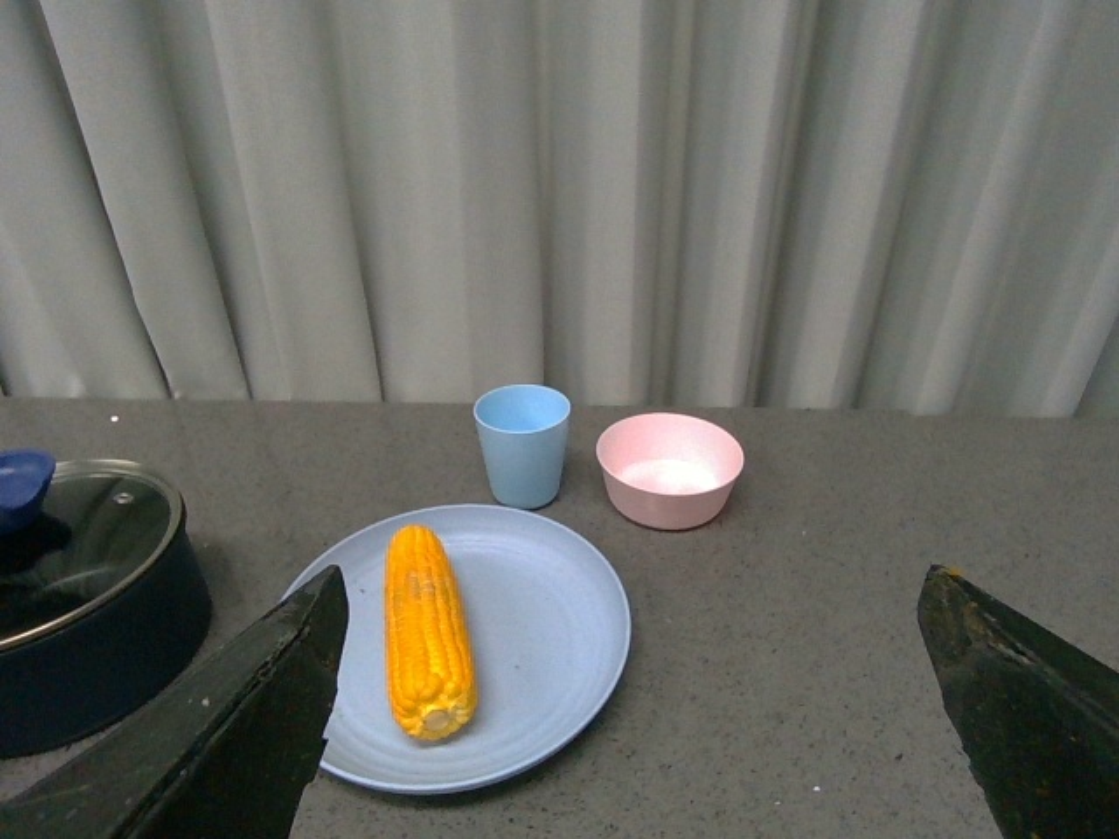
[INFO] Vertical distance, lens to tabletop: 348 millimeters
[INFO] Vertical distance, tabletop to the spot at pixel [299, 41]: 340 millimeters
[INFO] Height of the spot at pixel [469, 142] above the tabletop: 263 millimeters
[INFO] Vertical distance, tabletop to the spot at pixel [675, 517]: 17 millimeters
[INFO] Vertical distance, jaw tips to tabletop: 279 millimeters
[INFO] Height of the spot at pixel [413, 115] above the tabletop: 282 millimeters
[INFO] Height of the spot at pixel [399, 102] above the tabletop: 293 millimeters
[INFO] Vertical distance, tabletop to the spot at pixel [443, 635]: 49 millimeters
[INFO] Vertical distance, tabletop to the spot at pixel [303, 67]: 321 millimeters
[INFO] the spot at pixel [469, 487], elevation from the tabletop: 0 millimeters
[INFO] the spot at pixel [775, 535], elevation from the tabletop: 0 millimeters
